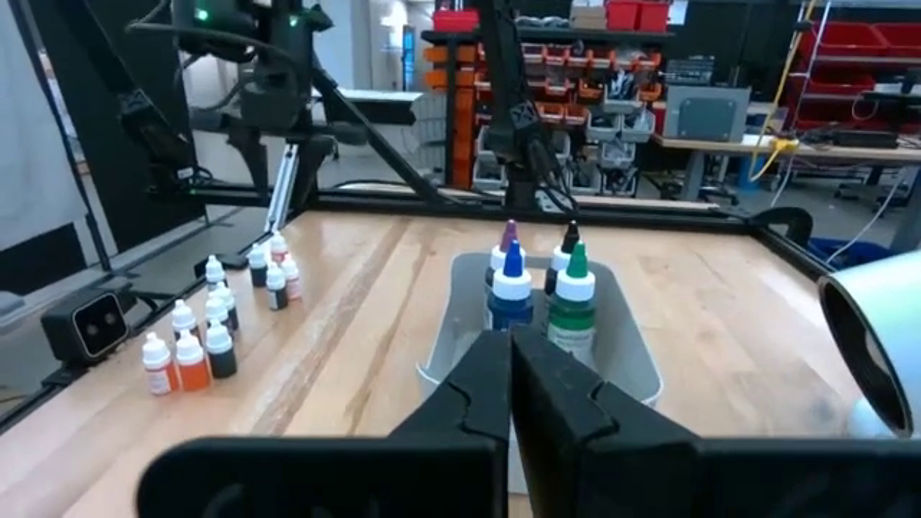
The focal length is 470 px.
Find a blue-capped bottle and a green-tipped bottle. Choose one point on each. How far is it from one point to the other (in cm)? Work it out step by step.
Blue-capped bottle: pixel (510, 297), depth ≈ 33.2 cm
Green-tipped bottle: pixel (570, 311), depth ≈ 33.7 cm
Offset across the image ≈ 4.5 cm
Depth offset = 33.7 - 33.2 = 0.5 cm
Straight-line distance = √(offset across the image² + depth offset²) = √(4.5² + 0.5²) = 4.5 cm
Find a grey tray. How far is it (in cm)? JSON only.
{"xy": [625, 364], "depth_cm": 31.0}
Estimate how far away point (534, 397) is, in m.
0.080
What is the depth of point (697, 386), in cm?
38.2
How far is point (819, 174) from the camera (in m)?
3.568
